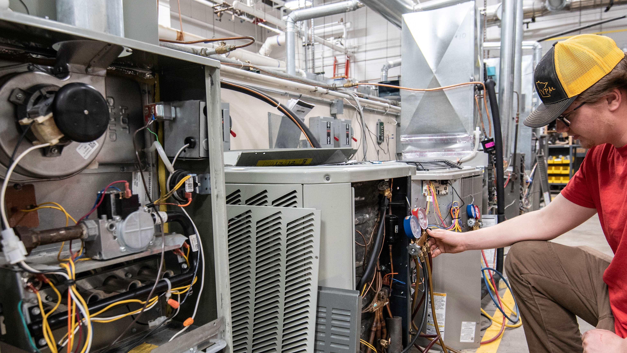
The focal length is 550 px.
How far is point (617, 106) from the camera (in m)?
1.215
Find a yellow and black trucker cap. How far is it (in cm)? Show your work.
Position in the image: (570, 74)
Edges: (525, 119), (610, 38)
Size in pixels = √((610 − 525)² + (119 − 38)²) = 117 px
Actual size ≈ 26.0 cm
Distance = focal length × actual size ÷ size in pixels = 550 × 26.0 ÷ 117 = 122.2 cm
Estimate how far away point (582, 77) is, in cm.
119.8
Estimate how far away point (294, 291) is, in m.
1.271
